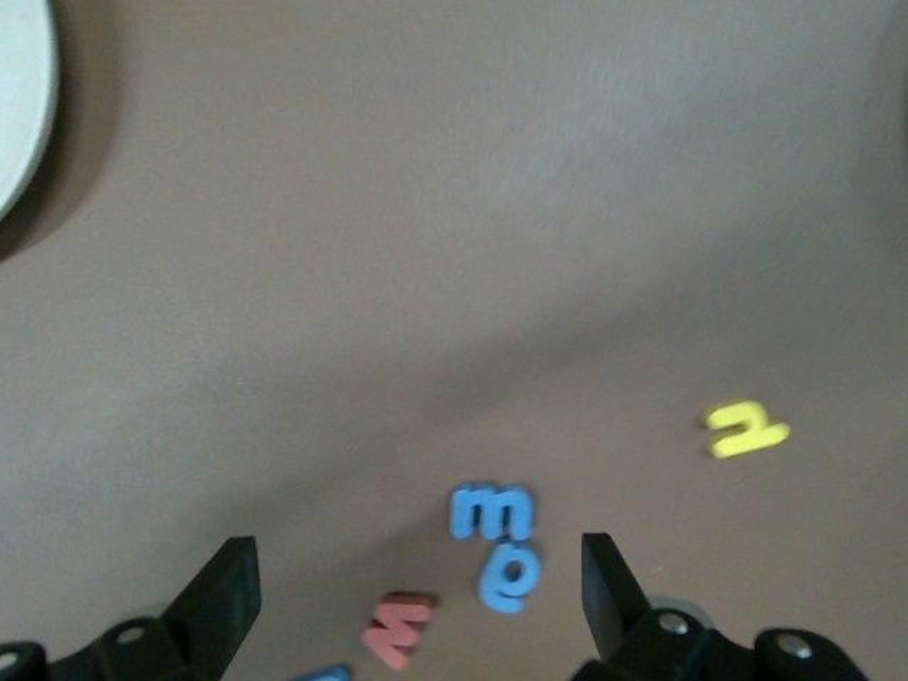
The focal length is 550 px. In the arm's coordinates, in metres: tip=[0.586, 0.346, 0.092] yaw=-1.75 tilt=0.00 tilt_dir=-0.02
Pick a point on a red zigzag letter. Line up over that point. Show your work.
Red zigzag letter: at (392, 634)
Going straight down, the gripper lands at: (432, 445)
Error right in the picture: about -0.021 m
Error up in the picture: about -0.092 m
Picture right, in the arm's axes = (cos(yaw), sin(yaw)) = (cos(-1.75), sin(-1.75)) = (-0.178, -0.984)
Picture up, in the arm's axes = (-sin(yaw), cos(yaw)) = (0.984, -0.178)
Move = error right * picture right + error up * picture up = -0.021 * (-0.178, -0.984) + (-0.092) * (0.984, -0.178) = (-0.087, 0.037) m
Target = tip + move = (0.586, 0.346) + (-0.087, 0.037) = (0.499, 0.383) m
Distance to move = sqrt((-0.087)^2 + 0.037^2) = 0.095 m
Lined up already (within 0.02 m)? 0.095 >= 0.02, so no
